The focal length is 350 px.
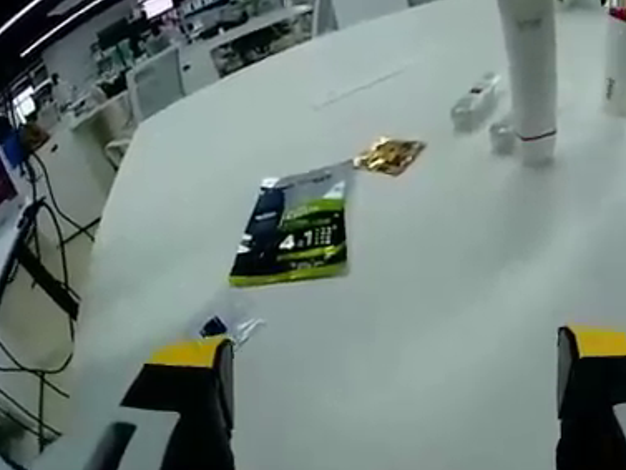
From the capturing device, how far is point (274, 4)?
310.6 centimetres

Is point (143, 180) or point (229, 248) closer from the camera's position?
point (229, 248)

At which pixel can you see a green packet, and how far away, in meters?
[293,226], 0.353 meters

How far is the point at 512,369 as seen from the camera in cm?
18.1

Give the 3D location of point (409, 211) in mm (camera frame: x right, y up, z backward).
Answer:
(88, 21, -313)

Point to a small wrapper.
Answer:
(215, 328)

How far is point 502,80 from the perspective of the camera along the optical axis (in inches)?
17.04

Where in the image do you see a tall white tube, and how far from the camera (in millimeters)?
[528,65], 223 millimeters

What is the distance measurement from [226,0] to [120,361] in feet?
19.596

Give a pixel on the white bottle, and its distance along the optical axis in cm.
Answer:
[623, 60], 23.3 cm

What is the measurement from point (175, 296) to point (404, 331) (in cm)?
23.8

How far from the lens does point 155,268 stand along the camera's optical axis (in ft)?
1.310

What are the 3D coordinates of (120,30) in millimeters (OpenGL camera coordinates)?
(-3306, 2936, -4314)

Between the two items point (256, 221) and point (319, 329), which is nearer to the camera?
point (319, 329)

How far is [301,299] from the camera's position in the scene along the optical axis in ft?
0.947

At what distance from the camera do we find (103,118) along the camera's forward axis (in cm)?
226.6

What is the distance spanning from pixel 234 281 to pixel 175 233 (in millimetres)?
158

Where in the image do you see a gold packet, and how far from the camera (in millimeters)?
(389, 156), 385 millimeters

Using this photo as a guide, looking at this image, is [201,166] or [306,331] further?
[201,166]

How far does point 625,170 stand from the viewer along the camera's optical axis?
0.232 meters

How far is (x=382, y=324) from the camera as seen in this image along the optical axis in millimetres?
244

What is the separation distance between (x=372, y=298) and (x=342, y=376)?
67mm
